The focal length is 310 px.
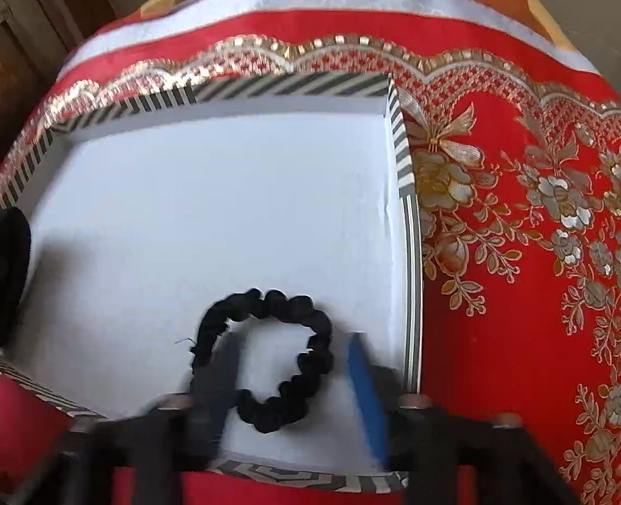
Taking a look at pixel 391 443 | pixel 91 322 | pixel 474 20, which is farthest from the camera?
pixel 474 20

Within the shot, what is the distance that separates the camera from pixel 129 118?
0.223m

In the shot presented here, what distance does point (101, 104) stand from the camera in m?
0.245

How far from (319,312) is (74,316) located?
0.156 m

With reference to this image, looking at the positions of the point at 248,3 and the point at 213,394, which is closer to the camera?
the point at 213,394

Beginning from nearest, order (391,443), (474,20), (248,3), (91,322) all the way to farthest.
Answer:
1. (391,443)
2. (91,322)
3. (474,20)
4. (248,3)

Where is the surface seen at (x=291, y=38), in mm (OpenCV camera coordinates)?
(-12, -178, 219)

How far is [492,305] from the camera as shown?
5.65 inches

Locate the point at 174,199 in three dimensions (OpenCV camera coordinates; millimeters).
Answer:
(-89, -35, 191)

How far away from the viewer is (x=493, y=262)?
15.4 centimetres

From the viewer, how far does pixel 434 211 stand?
0.566 ft

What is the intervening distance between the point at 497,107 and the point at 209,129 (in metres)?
0.227

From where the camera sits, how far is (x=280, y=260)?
16.3cm

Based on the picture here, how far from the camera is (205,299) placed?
0.514 feet

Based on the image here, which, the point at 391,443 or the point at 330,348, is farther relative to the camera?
the point at 330,348

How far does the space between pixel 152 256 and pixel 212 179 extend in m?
0.062

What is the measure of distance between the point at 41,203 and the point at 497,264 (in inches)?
14.37

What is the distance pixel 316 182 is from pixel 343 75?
0.078m

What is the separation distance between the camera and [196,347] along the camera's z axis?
132 millimetres

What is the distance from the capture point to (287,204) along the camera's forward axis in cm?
17.9

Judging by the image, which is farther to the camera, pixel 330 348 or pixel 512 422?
pixel 330 348

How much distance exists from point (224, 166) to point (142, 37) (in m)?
0.233

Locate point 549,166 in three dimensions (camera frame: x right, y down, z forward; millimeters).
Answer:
(182, -66, 182)
